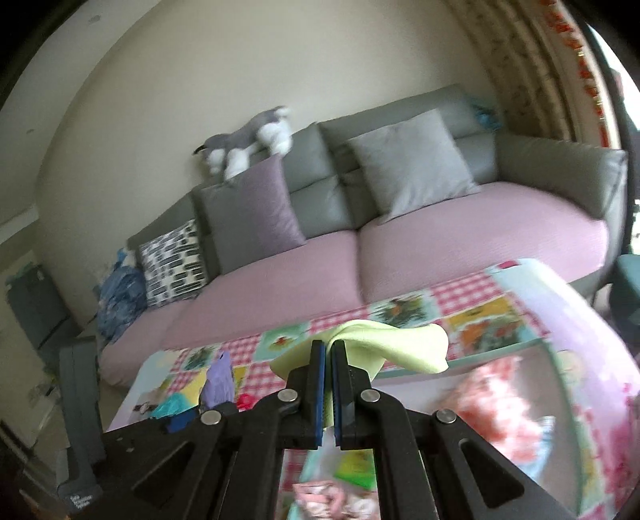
Q: How far away does the spot at <319, 154> sit from the point where this was shot, in meters? Reply in plain English.
A: 1.020 metres or so.
Q: From where this photo was taken, how far away is the spot at <146, 258>, in meters? Reply in plain English.
A: I'd say 1.082 metres.
Q: Give an estimate of the distance between the spot at <319, 154> and the spot at <181, 213>. (Unit: meters) Reply in plain English.
A: That's roughly 0.871 metres.
Q: How far is the spot at <181, 213> from me, looking through this camera, in meters? Reply in plain English.
A: The spot at <181, 213> sits about 1.238 metres away.
Q: which is nearer, the spot at <315, 195> or the spot at <185, 326>
Reply in plain English.
A: The spot at <185, 326> is nearer.
Q: Checking: how far is the spot at <171, 257> from my camera right now, in meters? Reply in plain English.
A: Close to 1.049 metres.
